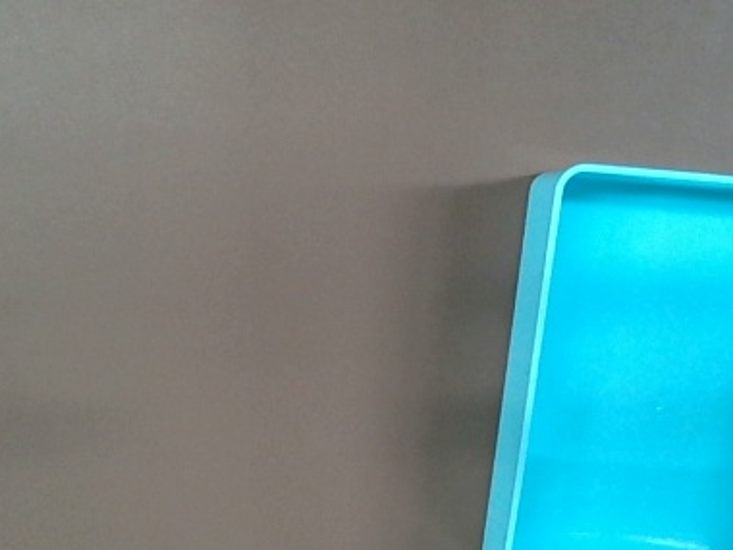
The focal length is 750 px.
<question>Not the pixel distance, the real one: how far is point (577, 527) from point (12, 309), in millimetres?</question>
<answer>426</answer>
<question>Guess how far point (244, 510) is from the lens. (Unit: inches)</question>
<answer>20.8</answer>
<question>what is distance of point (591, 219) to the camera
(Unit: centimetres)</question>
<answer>49.3</answer>
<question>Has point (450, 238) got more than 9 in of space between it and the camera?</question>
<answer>yes</answer>
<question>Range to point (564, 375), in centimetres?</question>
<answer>51.3</answer>
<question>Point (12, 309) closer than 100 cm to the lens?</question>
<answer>yes</answer>
